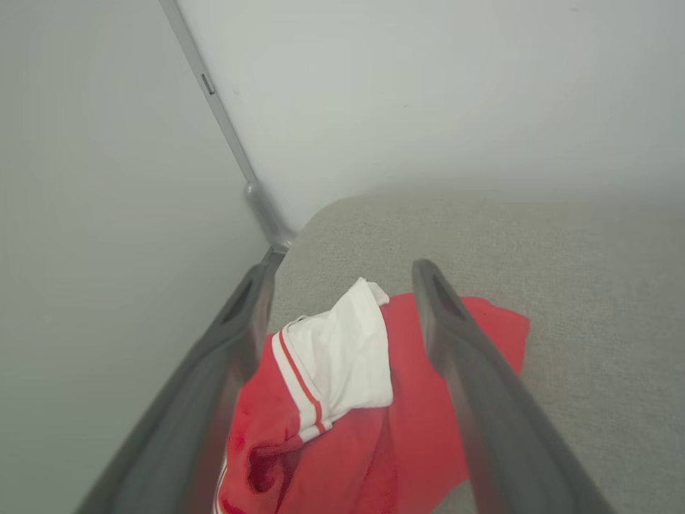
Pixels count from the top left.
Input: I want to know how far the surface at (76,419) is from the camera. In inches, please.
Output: 19.0
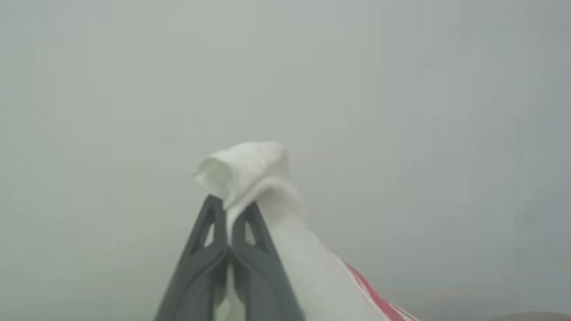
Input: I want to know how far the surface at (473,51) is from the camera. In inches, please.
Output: 23.1
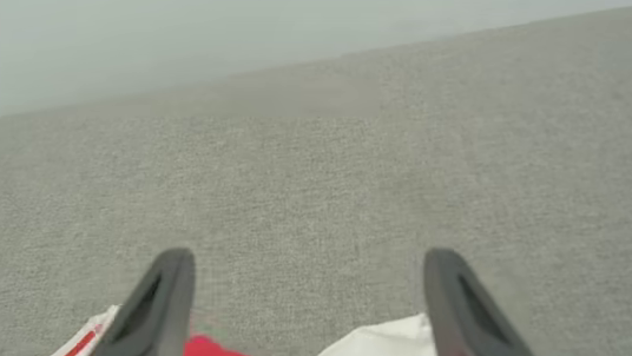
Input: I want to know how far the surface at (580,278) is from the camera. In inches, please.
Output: 9.5
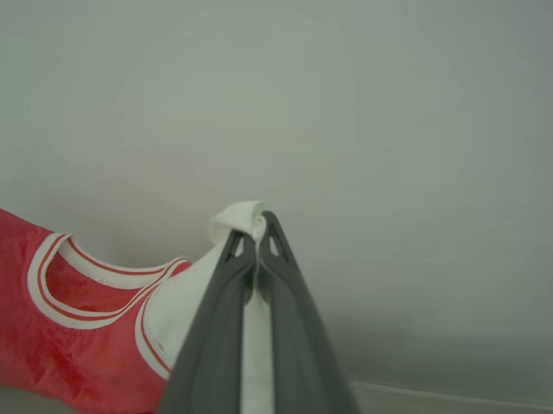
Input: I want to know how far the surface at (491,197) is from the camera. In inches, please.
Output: 10.6
